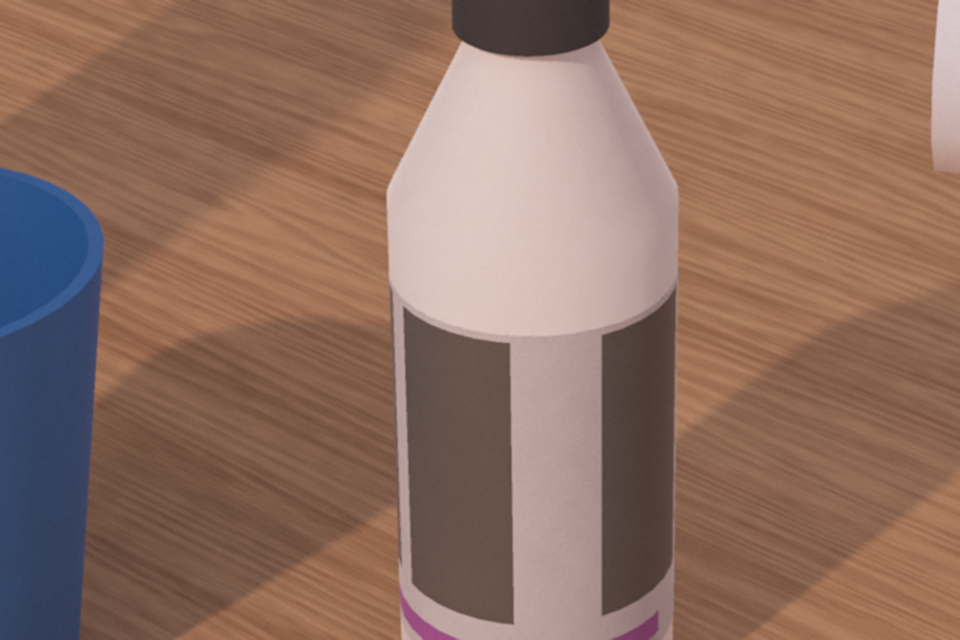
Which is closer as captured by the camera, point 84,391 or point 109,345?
point 84,391

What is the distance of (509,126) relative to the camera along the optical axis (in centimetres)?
63.0

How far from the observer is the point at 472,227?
63.3 centimetres

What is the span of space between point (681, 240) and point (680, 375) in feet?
0.229

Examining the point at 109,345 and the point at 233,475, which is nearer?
the point at 233,475

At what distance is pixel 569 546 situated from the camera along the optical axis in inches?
26.10

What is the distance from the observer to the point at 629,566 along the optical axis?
0.673 metres

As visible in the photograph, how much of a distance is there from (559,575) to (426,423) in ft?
0.133

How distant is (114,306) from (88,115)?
113 mm

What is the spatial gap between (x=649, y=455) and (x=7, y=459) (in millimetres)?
126

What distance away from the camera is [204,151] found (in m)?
0.927

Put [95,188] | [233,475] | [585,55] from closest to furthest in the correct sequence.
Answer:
1. [585,55]
2. [233,475]
3. [95,188]

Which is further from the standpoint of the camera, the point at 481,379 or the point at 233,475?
the point at 233,475

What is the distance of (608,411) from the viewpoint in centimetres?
65.1

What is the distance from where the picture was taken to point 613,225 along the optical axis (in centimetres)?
63.5

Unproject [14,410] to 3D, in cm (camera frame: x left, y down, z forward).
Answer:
(8.9, 1.7, 64.6)

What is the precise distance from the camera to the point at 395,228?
649mm

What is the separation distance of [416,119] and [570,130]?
31.4 centimetres

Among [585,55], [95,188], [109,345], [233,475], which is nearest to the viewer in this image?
[585,55]

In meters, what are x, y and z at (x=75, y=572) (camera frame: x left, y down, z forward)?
(0.083, 0.052, 0.690)

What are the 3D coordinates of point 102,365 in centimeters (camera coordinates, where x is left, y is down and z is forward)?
(9.2, 1.1, 82.5)

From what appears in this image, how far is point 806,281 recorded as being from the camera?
85.6 centimetres
